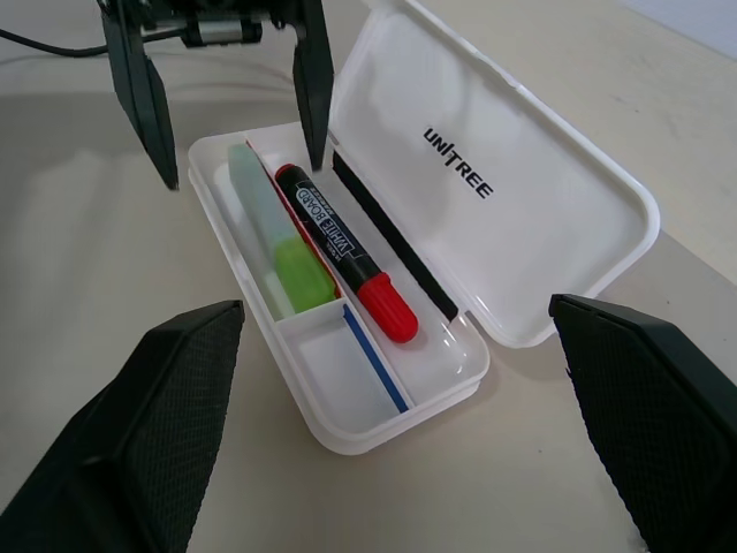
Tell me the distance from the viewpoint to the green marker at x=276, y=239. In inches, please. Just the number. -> 8.5
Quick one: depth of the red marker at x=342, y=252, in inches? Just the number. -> 8.8
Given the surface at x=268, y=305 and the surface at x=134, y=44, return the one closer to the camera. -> surface at x=134, y=44
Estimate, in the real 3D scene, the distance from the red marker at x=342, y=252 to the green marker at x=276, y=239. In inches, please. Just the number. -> 1.3
